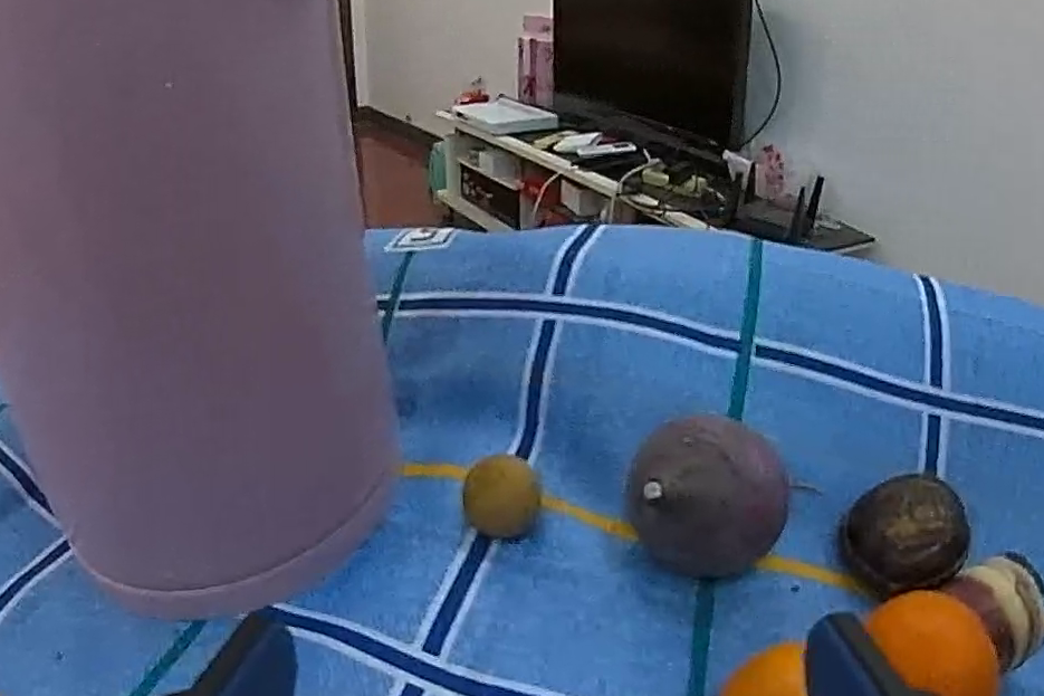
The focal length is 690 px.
Prompt: Which way, left or right, should the view swing so the shot moves off the small yellow fruit located at (500,497) and onto the tall lilac kettle?
Response: left

Prompt: Is the claim 'the tall lilac kettle is not on the right side of the photo' correct?
Response: yes

Prompt: In top-left-origin pixel coordinates, would checking whether the y of the tall lilac kettle is below the y of the small yellow fruit located at (500,497) numerically return true?
Response: yes

